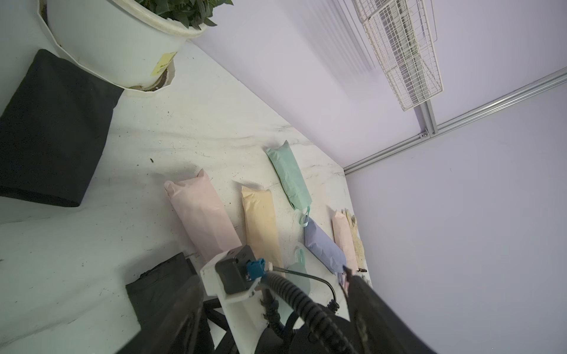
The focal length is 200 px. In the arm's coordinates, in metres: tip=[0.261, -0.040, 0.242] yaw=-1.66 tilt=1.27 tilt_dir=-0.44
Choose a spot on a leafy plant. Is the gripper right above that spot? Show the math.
Leafy plant: pixel (192, 12)
Going straight down, the gripper lands at: (123, 312)
Offset right in the picture ≈ -0.087 m, after correcting for the viewing angle (in raw pixels, the point is right of the landing spot)
Offset up in the picture ≈ 0.281 m
Picture right, in the arm's axes = (cos(yaw), sin(yaw)) = (cos(-1.66), sin(-1.66)) = (-0.089, -0.996)
Picture up, in the arm's axes = (-sin(yaw), cos(yaw)) = (0.996, -0.089)
Move = offset right * picture right + offset up * picture up = -0.087 * (-0.089, -0.996) + 0.281 * (0.996, -0.089) = (0.288, 0.062) m
New position = tip + move = (0.261, -0.040) + (0.288, 0.062) = (0.549, 0.022) m
Distance to move = sqrt(0.288^2 + 0.062^2) = 0.295 m
Lined up (within 0.02 m)? 0.295 >= 0.02, so no
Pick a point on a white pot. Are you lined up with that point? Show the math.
White pot: pixel (119, 39)
Going straight down, the gripper lands at: (123, 312)
Offset right in the picture ≈ -0.130 m
Offset up in the picture ≈ 0.239 m
Picture right, in the arm's axes = (cos(yaw), sin(yaw)) = (cos(-1.66), sin(-1.66)) = (-0.089, -0.996)
Picture up, in the arm's axes = (-sin(yaw), cos(yaw)) = (0.996, -0.089)
Move = offset right * picture right + offset up * picture up = -0.130 * (-0.089, -0.996) + 0.239 * (0.996, -0.089) = (0.250, 0.108) m
New position = tip + move = (0.261, -0.040) + (0.250, 0.108) = (0.511, 0.068) m
Distance to move = sqrt(0.250^2 + 0.108^2) = 0.272 m
Lined up (within 0.02 m)? 0.272 >= 0.02, so no
